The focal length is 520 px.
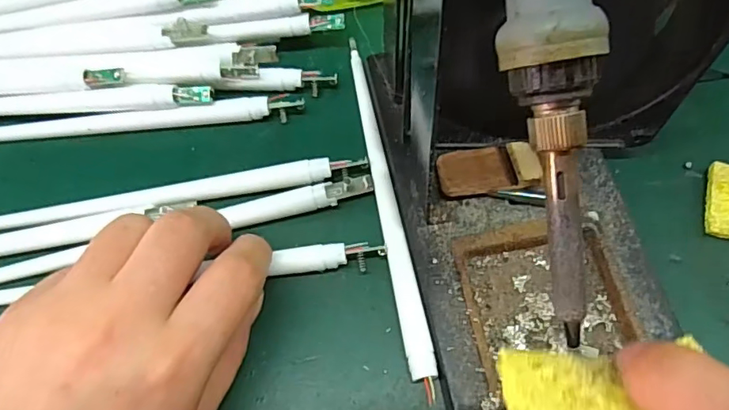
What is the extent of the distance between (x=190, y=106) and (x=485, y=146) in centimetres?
15.0

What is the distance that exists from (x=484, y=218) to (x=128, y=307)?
149mm

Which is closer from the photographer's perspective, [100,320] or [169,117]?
[100,320]

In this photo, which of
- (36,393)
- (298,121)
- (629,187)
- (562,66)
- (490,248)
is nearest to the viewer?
(562,66)

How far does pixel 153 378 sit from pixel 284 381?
0.211ft

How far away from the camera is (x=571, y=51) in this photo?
107mm

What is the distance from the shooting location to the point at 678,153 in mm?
260

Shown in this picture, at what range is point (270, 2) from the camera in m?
0.280

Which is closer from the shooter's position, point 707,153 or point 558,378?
point 558,378

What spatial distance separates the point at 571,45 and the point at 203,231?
0.142 m

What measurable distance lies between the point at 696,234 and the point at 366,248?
157 mm

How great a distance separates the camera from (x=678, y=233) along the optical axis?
0.792 feet

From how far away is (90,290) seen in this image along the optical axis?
6.92 inches

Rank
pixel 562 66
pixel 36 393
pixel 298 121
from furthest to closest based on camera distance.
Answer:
pixel 298 121
pixel 36 393
pixel 562 66

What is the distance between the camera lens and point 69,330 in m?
0.168

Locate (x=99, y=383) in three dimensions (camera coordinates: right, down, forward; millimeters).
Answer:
(-81, 55, 164)

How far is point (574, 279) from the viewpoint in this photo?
12.5cm

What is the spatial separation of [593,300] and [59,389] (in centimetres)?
20.4

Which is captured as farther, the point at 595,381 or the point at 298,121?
the point at 298,121

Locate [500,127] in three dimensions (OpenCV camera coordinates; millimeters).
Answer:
(71, -40, 271)

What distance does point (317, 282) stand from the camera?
23.8cm

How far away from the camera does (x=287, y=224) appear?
0.249 metres

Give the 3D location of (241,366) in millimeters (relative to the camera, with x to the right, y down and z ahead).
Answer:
(-51, 67, 219)
